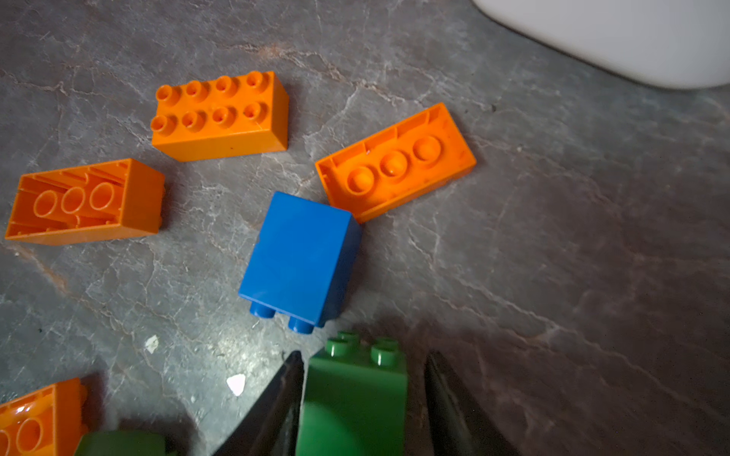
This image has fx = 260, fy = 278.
Prompt: Camera-to-point (360, 114) range, in metres?
Response: 0.137

Prompt: Camera-to-point (227, 263) range, in metres?
Response: 0.129

Prompt: Camera-to-point (549, 245) range, in metres?
Response: 0.110

Prompt: Camera-to-point (366, 385) range, in metres?
Response: 0.077

Prompt: Camera-to-point (292, 148) range, in metres?
Response: 0.138

Prompt: Camera-to-point (463, 367) range, in metres?
Response: 0.104

Prompt: What's the z-distance of point (193, 396) from the camera, in metres?
Response: 0.117

